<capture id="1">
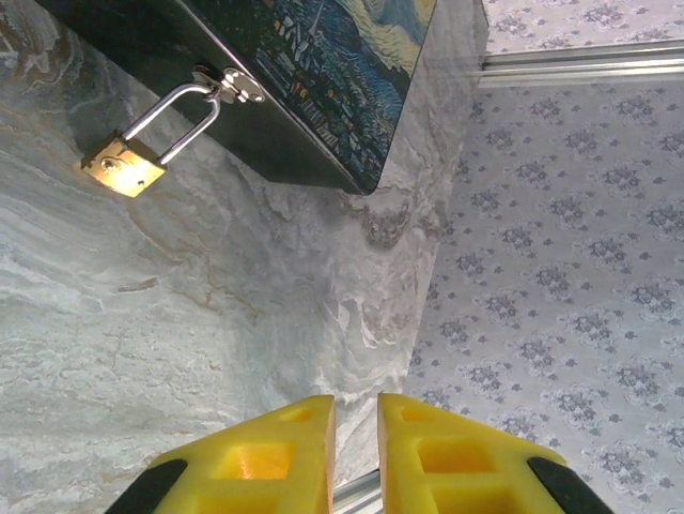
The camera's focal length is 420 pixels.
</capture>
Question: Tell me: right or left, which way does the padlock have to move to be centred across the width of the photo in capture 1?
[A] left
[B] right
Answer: B

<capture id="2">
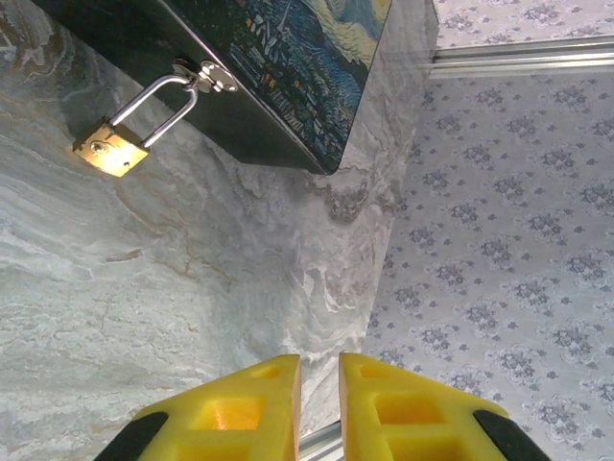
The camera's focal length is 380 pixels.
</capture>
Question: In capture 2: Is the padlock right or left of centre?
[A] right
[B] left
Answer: B

